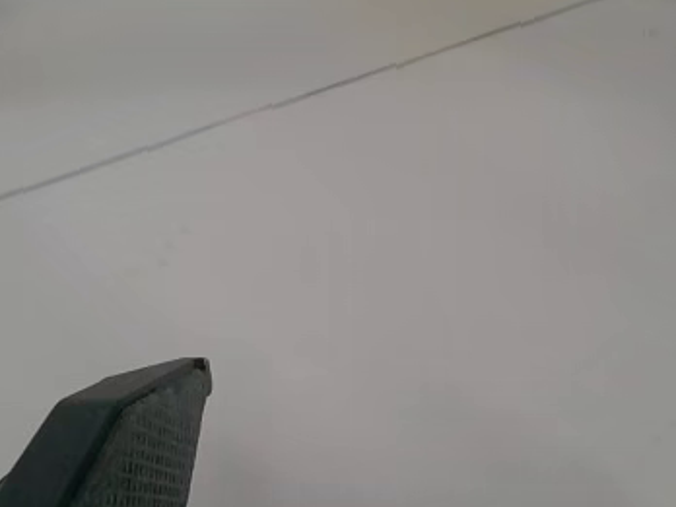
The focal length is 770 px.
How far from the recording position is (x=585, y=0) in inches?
14.36

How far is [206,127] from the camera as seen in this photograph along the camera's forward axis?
0.273 meters

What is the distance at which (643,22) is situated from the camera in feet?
1.137

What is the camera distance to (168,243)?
0.728 ft

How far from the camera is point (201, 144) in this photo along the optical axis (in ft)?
0.865
